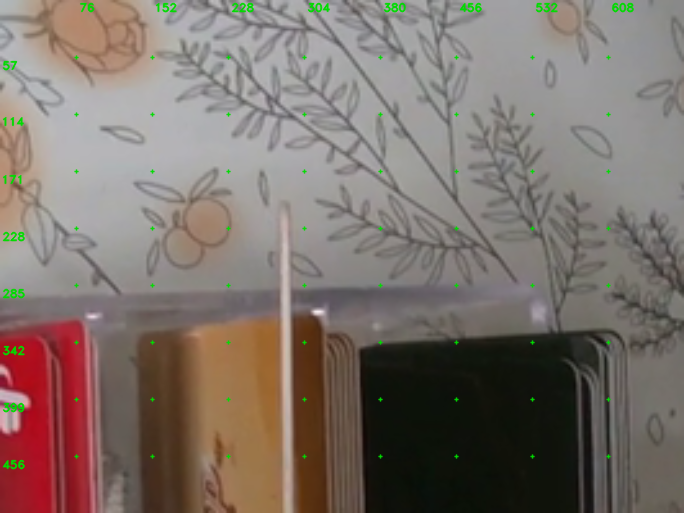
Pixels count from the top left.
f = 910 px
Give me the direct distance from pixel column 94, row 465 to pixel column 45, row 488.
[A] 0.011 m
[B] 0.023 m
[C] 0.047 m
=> A
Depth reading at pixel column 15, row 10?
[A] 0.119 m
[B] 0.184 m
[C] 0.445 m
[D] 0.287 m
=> B
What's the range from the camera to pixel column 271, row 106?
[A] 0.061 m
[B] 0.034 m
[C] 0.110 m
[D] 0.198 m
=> D
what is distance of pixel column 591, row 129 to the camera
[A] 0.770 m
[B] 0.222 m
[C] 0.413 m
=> B
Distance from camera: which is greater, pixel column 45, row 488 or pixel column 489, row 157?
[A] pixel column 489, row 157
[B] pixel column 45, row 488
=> A
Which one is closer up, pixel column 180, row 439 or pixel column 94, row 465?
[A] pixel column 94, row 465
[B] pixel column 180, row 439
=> A
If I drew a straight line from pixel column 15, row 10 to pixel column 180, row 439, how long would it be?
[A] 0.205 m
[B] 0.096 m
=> B
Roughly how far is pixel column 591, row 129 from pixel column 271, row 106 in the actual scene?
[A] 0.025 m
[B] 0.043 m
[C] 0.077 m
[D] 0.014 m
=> C
